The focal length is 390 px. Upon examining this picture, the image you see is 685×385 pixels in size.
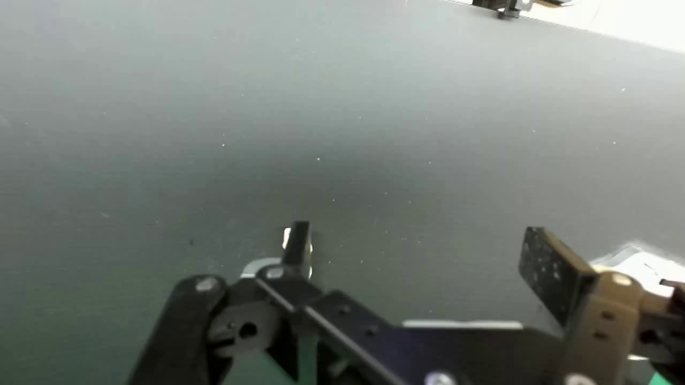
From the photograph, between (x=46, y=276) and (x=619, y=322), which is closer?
(x=619, y=322)

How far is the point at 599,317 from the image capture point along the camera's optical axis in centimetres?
9.2

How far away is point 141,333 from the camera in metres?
0.594

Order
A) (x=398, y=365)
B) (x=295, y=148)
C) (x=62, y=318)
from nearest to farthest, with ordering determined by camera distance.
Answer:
(x=398, y=365), (x=295, y=148), (x=62, y=318)

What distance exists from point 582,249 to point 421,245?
23.8 cm

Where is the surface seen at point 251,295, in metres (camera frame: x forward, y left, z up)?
(0.114, 0.027, -0.029)

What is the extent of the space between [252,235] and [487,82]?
37.0cm

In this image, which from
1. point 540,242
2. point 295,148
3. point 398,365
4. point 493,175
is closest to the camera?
point 398,365

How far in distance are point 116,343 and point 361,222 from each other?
16.57 inches

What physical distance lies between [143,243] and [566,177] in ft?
1.935

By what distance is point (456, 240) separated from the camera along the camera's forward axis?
0.557 m

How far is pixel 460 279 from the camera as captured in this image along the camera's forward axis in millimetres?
583

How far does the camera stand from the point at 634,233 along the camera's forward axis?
56.7 cm

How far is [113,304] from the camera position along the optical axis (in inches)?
22.65

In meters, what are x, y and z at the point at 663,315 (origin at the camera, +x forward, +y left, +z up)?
(0.111, -0.090, -0.034)

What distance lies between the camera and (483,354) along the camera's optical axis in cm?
8.8

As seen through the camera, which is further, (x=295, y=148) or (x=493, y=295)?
(x=493, y=295)

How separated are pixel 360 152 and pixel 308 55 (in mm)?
135

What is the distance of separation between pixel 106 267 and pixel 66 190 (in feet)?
0.391

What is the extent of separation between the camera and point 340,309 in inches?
3.65

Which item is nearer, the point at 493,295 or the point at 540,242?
the point at 540,242

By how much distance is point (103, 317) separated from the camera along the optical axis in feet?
1.914

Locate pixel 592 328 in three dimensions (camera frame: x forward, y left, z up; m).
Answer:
(0.089, -0.056, -0.030)
